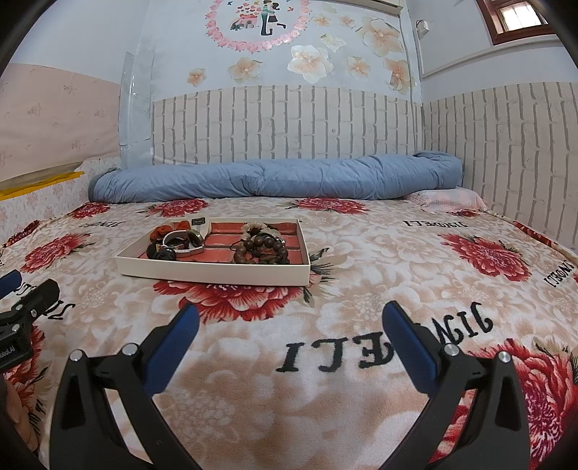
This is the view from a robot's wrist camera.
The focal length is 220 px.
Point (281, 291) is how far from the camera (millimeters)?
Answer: Point (281, 291) sits about 312 millimeters away.
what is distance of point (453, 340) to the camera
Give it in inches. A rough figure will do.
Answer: 7 inches.
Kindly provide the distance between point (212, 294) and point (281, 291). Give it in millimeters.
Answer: Straight line: 99 millimeters.
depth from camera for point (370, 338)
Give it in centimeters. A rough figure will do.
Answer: That's 22 centimeters.
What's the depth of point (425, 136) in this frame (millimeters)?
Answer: I'd estimate 1199 millimeters.
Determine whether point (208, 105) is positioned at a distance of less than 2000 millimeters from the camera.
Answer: Yep
